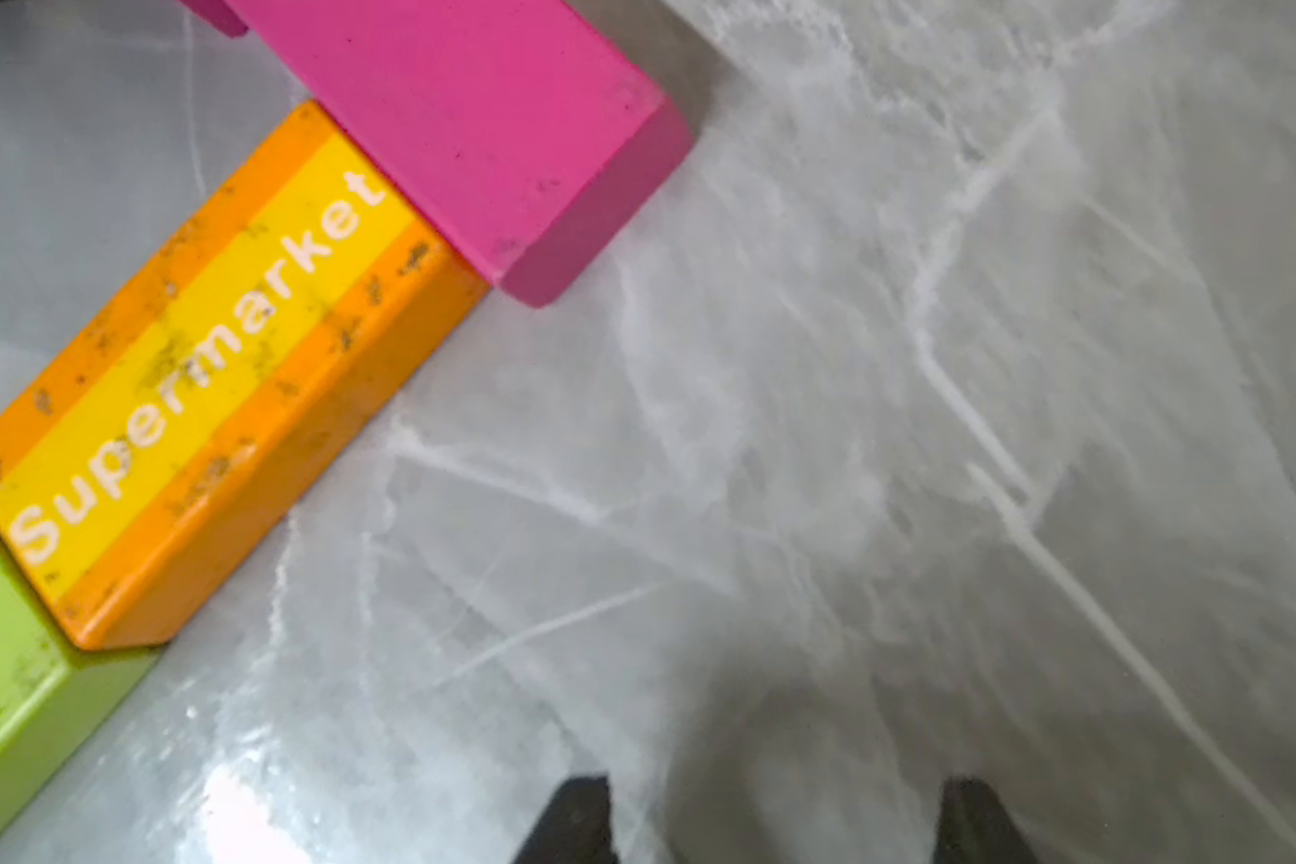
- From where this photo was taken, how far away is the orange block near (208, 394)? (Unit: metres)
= 0.110
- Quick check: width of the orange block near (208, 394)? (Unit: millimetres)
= 31
